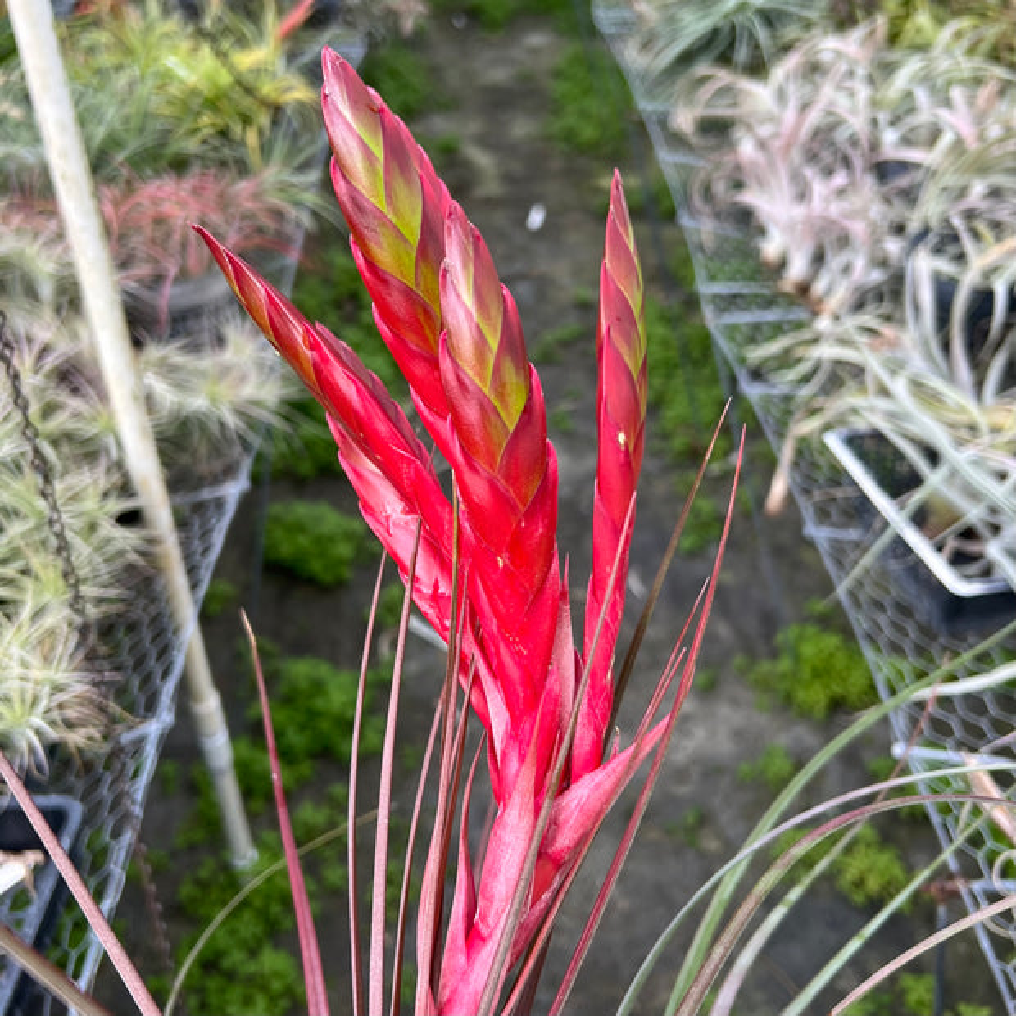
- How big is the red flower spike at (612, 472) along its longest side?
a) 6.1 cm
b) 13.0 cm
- b
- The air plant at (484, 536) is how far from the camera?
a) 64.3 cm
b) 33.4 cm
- b
